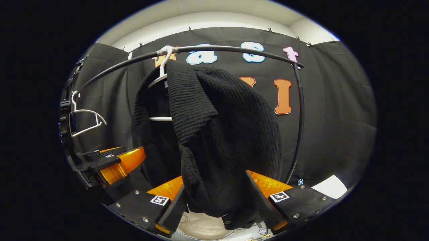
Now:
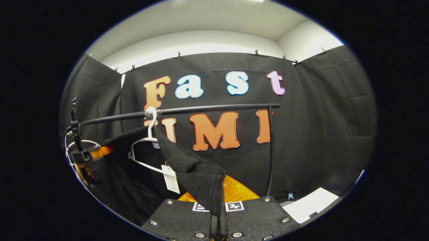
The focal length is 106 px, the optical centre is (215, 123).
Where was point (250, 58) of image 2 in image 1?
[264, 33]
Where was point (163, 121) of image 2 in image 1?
hidden
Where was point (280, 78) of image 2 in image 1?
[296, 54]
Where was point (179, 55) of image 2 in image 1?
[190, 29]
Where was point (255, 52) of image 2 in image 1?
[269, 29]
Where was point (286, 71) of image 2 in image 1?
[301, 50]
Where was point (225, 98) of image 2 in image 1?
[240, 64]
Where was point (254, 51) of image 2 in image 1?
[268, 28]
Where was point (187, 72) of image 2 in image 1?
[199, 42]
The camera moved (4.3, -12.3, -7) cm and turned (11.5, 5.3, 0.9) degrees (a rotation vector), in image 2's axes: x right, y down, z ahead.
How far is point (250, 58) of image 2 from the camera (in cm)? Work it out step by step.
Same point in image 1: (264, 33)
Lens distortion: too large to triangulate
Estimated depth ≈ 94.0 cm
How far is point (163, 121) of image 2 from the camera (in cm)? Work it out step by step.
Same point in image 1: hidden, so can't triangulate
Estimated depth ≈ 81.5 cm
